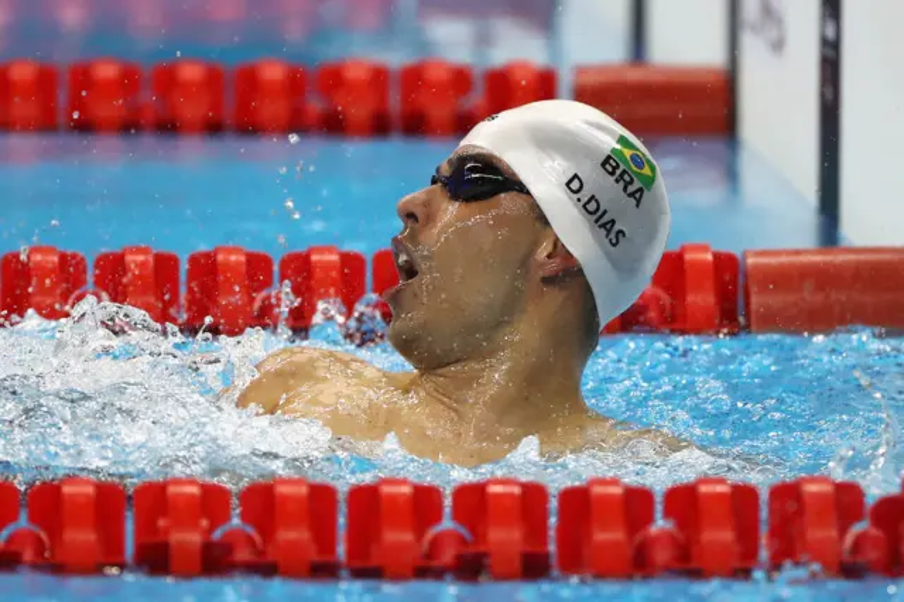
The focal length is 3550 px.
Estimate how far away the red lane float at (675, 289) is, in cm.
881.2
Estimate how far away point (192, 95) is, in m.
13.297
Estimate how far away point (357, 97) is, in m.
13.344
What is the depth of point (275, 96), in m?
13.297
